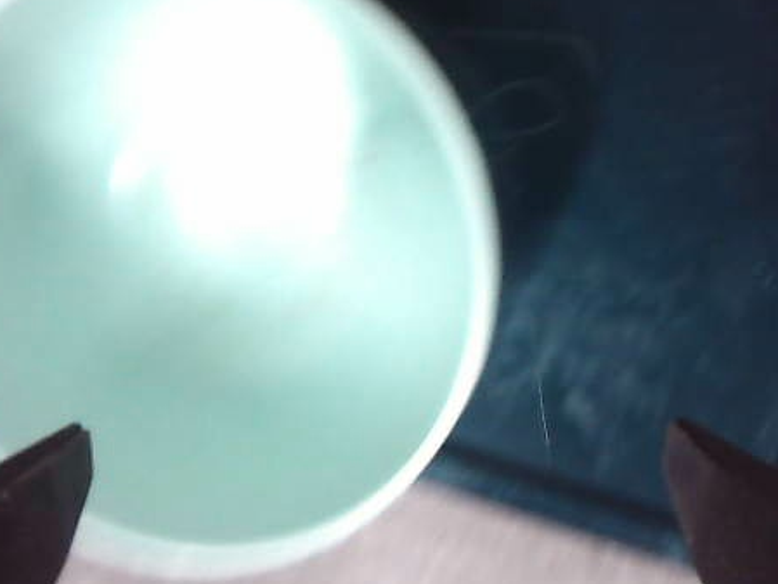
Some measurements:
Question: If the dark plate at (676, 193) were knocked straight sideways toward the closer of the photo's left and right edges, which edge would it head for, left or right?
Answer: right

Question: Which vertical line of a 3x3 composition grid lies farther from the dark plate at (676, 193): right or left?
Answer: left

